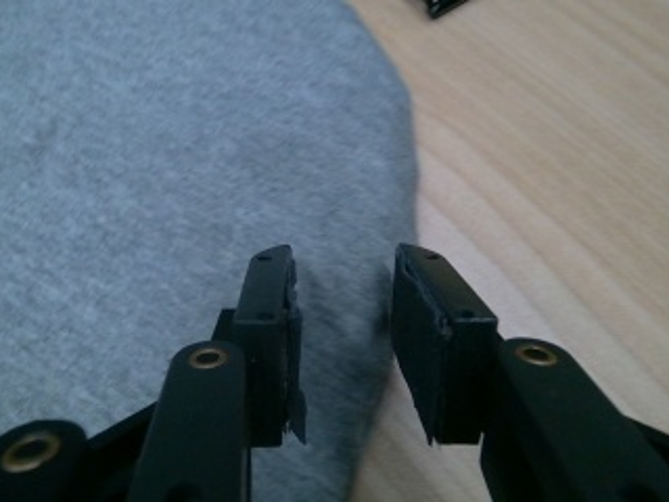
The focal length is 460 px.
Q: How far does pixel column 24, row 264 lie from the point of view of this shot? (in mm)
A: Around 116 mm.
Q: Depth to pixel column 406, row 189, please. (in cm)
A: That's 12.9 cm.
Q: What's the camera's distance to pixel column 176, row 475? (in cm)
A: I'd estimate 4.6 cm.
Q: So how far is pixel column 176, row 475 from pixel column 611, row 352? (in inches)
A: About 4.7 in, straight-line.
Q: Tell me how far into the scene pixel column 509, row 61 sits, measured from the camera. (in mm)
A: Somewhere near 165 mm.
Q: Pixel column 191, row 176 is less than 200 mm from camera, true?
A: Yes.
